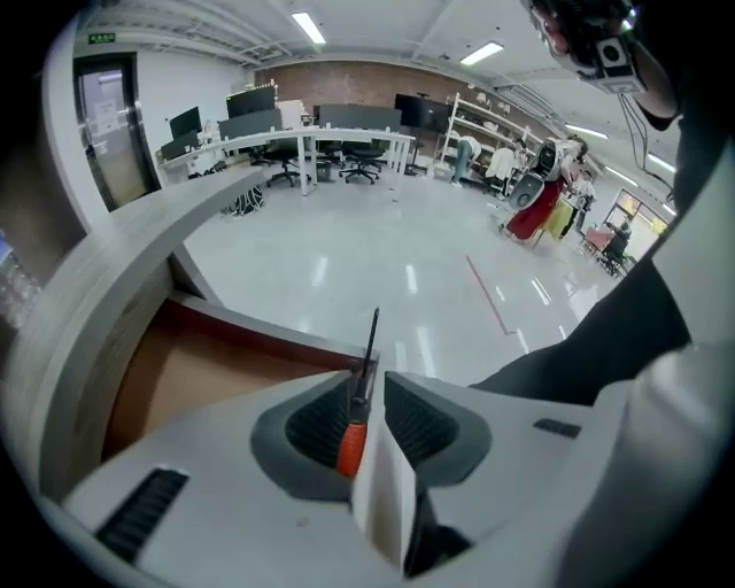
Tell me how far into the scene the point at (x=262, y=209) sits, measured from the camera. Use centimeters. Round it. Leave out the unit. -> 157
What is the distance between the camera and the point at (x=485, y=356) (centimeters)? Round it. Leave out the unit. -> 83
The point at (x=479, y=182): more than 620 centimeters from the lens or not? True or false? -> false
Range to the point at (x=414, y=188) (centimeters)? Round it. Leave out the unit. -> 246
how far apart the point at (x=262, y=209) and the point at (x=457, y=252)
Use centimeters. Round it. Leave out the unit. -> 200
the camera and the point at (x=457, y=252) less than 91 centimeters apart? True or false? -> false
